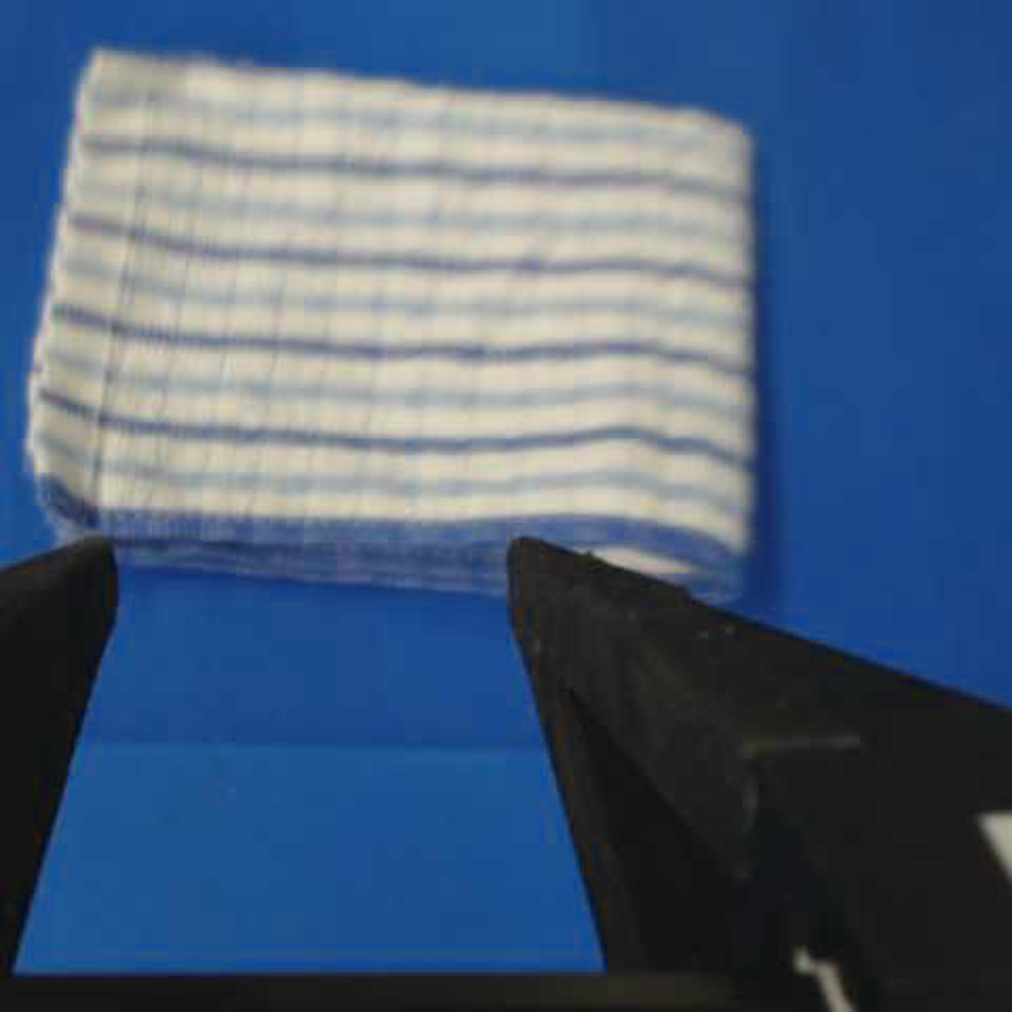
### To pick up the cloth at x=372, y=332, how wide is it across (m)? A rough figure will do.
Around 0.18 m across.

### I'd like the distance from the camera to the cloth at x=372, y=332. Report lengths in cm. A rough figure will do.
I'd say 35 cm.

